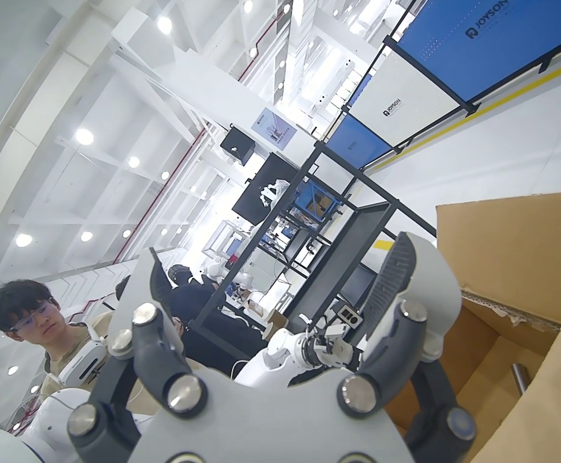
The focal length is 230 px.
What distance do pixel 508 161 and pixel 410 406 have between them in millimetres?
1751

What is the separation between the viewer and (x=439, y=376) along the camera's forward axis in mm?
73

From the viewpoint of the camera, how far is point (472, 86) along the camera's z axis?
75.50 inches

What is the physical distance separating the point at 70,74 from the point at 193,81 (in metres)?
1.486

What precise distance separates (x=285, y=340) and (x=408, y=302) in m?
0.535

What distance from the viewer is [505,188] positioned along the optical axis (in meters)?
1.278

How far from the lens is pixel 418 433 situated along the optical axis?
67mm

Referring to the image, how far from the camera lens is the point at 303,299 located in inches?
42.11

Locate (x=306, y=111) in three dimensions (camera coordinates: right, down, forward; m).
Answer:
(0.560, -2.656, 5.200)

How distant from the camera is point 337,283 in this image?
82.8 centimetres

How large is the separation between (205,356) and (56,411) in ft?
2.121

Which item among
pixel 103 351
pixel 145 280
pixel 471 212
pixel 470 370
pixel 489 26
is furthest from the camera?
pixel 489 26

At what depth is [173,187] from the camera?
5.291 metres

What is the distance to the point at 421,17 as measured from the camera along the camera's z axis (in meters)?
1.708

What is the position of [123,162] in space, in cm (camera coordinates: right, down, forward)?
(-292.6, -124.2, 427.3)

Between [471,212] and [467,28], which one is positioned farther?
[467,28]

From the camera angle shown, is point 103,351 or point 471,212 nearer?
point 471,212

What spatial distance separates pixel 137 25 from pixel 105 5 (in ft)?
1.720

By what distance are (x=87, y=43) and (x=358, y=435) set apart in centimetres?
424.1

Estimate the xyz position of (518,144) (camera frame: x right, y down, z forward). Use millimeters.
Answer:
(1515, -547, 1358)

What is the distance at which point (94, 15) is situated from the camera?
2.572 m

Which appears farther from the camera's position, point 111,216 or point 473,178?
point 111,216

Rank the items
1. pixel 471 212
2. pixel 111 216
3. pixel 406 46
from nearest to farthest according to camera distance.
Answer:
pixel 471 212, pixel 406 46, pixel 111 216
